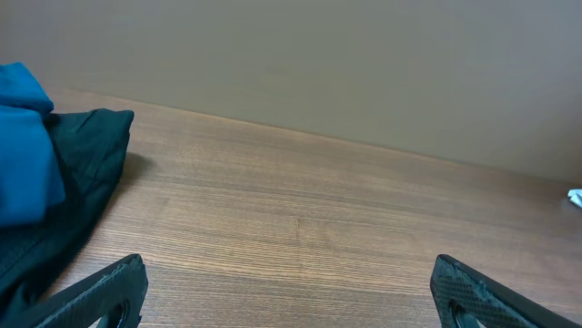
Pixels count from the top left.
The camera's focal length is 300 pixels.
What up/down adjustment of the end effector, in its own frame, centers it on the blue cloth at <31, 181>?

It's 44 mm down.

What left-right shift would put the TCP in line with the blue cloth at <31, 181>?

209 mm left, roughly.

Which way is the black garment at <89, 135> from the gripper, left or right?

Left, judging by the image.

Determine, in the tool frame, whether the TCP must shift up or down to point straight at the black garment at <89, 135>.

Move the gripper down.

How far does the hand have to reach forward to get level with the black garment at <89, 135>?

Looks like 247 mm.

